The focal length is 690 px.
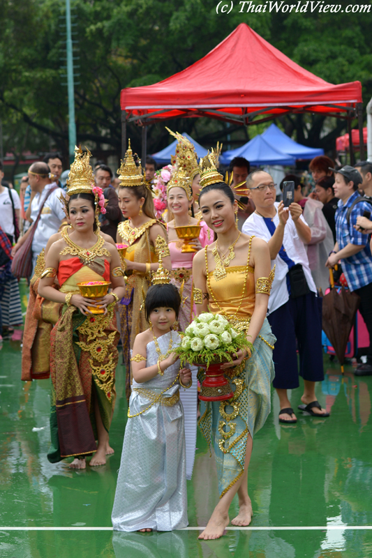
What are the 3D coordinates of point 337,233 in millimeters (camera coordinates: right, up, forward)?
(1480, 447, 6781)

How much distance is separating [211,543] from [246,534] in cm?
21

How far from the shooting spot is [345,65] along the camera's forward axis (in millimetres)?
20500

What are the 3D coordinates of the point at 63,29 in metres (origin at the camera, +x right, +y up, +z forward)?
(-4.43, 9.05, 25.19)

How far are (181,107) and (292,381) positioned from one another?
3436 mm

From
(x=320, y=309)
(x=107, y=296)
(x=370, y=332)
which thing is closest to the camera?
(x=107, y=296)

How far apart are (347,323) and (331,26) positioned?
59.8ft

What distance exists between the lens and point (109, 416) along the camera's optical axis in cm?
468

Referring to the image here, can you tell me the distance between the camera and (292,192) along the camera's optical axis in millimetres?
4477

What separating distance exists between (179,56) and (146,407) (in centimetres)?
2226

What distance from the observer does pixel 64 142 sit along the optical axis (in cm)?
2905

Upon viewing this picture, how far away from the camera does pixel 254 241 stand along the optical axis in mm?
3660

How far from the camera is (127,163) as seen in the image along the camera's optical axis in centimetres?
532

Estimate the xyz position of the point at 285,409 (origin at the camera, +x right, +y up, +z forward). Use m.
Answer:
(0.78, -1.02, 5.45)

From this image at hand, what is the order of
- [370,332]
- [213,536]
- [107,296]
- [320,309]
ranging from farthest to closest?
[370,332] > [320,309] > [107,296] > [213,536]

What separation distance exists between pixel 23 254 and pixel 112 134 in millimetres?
21045

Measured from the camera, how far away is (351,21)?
22.4m

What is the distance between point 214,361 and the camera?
332 cm

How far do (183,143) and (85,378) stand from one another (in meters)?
2.81

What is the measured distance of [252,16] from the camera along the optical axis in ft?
69.3

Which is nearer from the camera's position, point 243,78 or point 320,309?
point 320,309

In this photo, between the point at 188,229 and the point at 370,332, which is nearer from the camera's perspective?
the point at 188,229

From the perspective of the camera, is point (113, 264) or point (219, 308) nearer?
point (219, 308)
